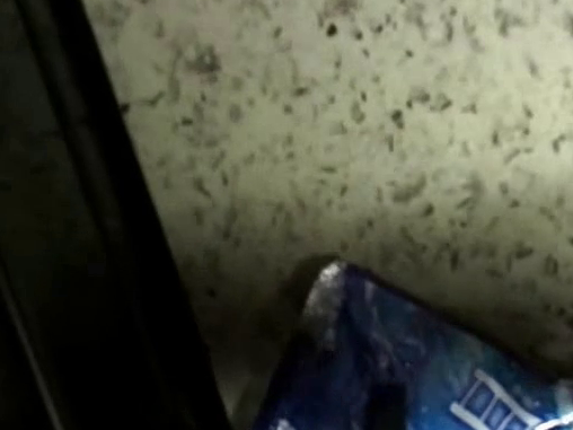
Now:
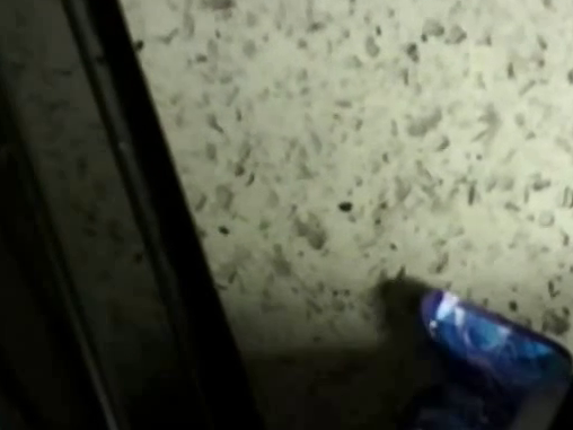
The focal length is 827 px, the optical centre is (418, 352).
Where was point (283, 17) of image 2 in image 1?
[268, 81]
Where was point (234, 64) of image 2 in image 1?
[219, 128]
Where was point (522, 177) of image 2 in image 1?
[505, 245]
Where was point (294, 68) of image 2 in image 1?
[280, 133]
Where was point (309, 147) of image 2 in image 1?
[295, 211]
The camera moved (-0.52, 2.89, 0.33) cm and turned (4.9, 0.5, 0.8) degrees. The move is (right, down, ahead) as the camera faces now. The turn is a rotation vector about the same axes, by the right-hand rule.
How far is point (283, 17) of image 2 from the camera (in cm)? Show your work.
Same point in image 1: (268, 81)
Lens distortion: small
Corrected for the turn = (268, 81) rotated by (-4.9, -0.5, -0.8) degrees = (261, 159)
Shift in y = 159 - 17 = 142 px
Pixels from centre = 159 - 352 = -193 px
Depth = (focal length * move down - pixels from centre * move ahead) / shift = (827 * 2.89 - (-193) * 0.33) / 142 = (2390.03 - (-63.69)) / 142 = 2453.72 / 142 = 17.3 cm
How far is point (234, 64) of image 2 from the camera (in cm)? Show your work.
Same point in image 1: (219, 128)
Lens distortion: small
Corrected for the turn = (219, 128) rotated by (-4.9, -0.5, -0.8) degrees = (213, 205)
Shift in y = 205 - 64 = 141 px
Pixels from centre = 205 - 352 = -147 px
Depth = (focal length * move down - pixels from centre * move ahead) / shift = (827 * 2.89 - (-147) * 0.33) / 141 = (2390.03 - (-48.51)) / 141 = 2438.54 / 141 = 17.3 cm
